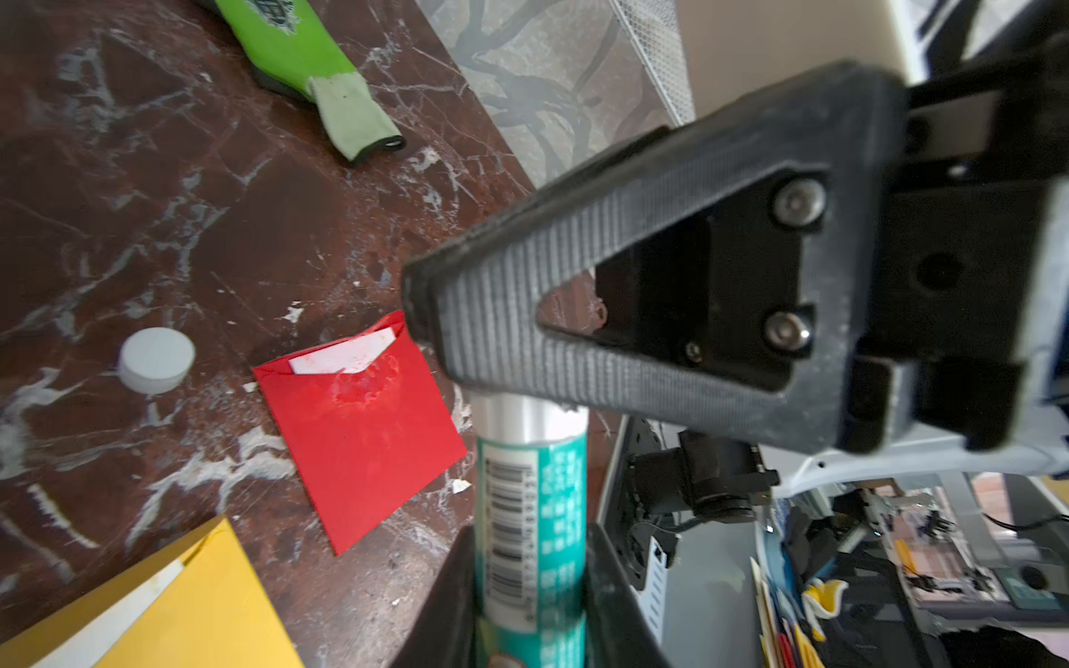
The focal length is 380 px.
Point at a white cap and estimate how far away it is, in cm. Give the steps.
Location: (157, 353)
Edges: (157, 327), (157, 393)
Span in the image = 393 - 327 = 66 px
Actual span ≈ 2.9 cm
Depth = focal length · actual span / span in the image = 380 · 2.9 / 66 = 16.7 cm
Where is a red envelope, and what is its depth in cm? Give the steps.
Location: (369, 432)
Edges: (295, 462), (440, 395)
Span in the image = √((440 - 295)² + (462 - 395)²) = 160 px
Actual span ≈ 10.6 cm
Depth = focal length · actual span / span in the image = 380 · 10.6 / 160 = 25.2 cm
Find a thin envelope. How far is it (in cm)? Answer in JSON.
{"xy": [209, 622], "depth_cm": 16.5}
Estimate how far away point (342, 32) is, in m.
0.37
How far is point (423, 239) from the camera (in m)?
0.35
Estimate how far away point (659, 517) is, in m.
0.44
